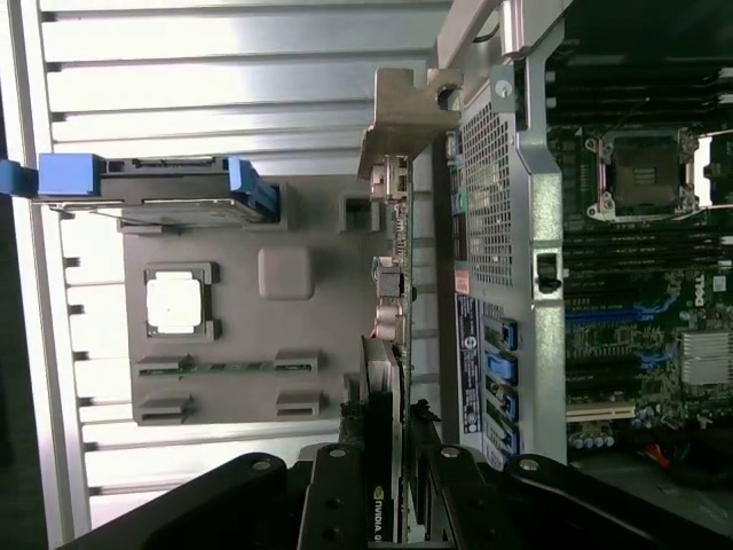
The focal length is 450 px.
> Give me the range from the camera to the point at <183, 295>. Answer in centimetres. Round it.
36 cm, roughly.
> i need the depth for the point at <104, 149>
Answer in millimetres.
Depth: 377 mm.
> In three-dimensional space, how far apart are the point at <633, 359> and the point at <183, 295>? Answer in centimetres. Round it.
Looks like 38 cm.
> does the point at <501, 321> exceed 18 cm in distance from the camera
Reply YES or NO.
YES
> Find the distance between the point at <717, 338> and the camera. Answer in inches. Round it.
About 15 in from the camera.
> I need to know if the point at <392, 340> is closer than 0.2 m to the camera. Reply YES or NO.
YES
